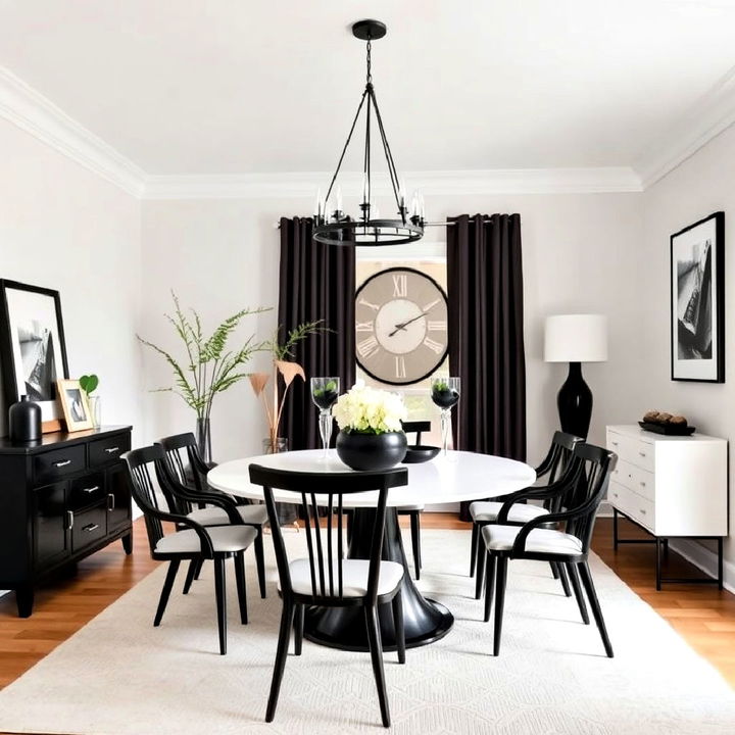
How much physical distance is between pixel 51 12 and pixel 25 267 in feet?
5.00

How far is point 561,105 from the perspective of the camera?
4.15 meters

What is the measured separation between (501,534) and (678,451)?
1.43m

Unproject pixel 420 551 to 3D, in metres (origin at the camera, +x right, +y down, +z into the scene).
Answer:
(0.31, 1.08, 4.14)

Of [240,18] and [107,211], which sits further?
[107,211]

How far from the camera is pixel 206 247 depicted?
5812 millimetres

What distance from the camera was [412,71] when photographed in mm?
3639

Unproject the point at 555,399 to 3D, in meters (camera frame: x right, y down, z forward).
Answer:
(1.50, 0.26, 5.64)

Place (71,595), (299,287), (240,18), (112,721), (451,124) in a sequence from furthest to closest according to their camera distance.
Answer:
(299,287) → (451,124) → (71,595) → (240,18) → (112,721)

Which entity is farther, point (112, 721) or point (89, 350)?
point (89, 350)

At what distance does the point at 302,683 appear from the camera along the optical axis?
8.68ft

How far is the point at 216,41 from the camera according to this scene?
328cm

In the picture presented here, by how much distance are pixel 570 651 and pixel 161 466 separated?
6.40 ft

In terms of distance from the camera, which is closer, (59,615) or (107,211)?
(59,615)

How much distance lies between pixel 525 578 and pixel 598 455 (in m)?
1.19

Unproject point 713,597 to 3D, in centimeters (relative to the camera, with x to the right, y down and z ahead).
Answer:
(180, 120, 369)

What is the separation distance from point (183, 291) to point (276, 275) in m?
0.78

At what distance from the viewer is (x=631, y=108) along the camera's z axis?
13.8ft

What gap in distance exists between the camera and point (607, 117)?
14.3 ft

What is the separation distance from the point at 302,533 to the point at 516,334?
223 cm

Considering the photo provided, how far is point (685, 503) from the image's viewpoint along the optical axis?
3.88 m

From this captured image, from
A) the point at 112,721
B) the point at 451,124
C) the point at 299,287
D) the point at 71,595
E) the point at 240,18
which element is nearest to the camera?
the point at 112,721

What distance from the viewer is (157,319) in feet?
19.1
